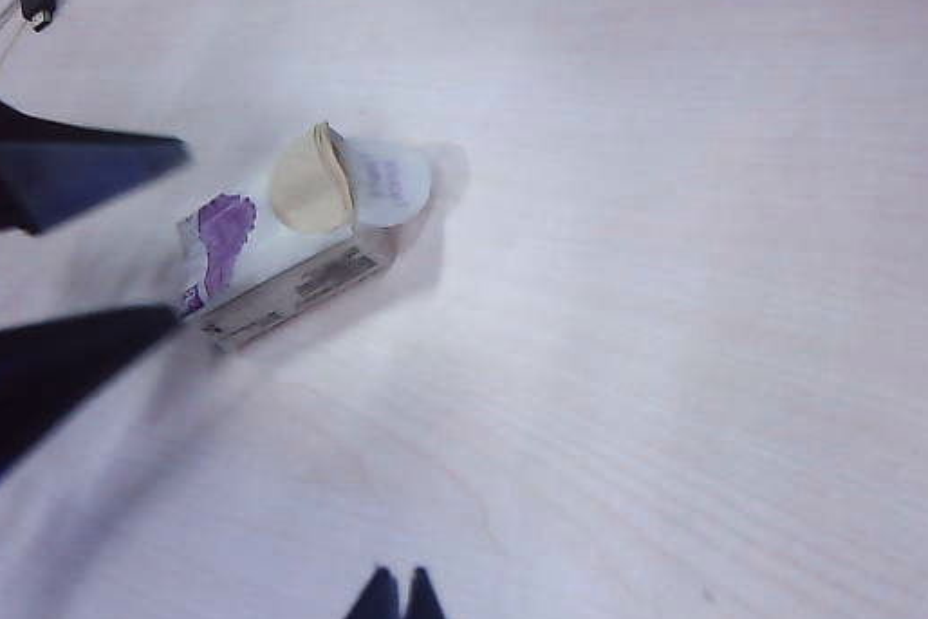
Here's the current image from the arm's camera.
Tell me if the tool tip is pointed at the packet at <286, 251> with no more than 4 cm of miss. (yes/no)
No

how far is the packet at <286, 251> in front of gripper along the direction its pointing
7.0 in

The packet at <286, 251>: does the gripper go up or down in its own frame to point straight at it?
Down

